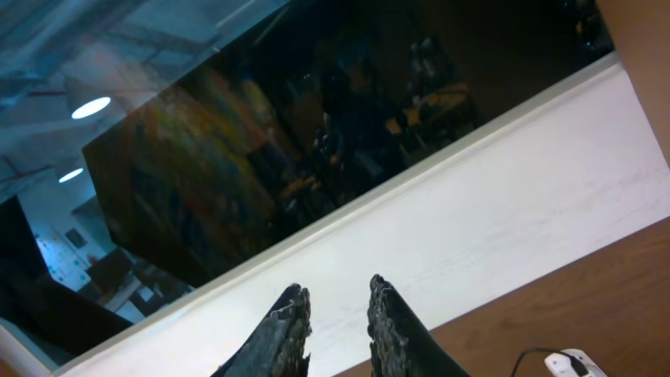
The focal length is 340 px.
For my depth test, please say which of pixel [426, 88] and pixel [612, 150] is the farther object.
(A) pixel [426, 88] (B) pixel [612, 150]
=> A
